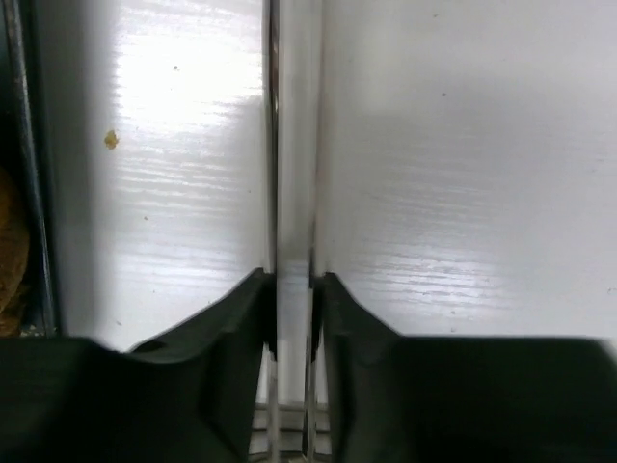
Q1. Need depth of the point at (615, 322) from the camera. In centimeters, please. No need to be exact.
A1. Approximately 16 cm.

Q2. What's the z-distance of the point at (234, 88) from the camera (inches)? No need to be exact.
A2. I'd say 5 in.

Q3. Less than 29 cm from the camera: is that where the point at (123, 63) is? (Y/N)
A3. Y

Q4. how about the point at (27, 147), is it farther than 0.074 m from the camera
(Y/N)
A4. Y

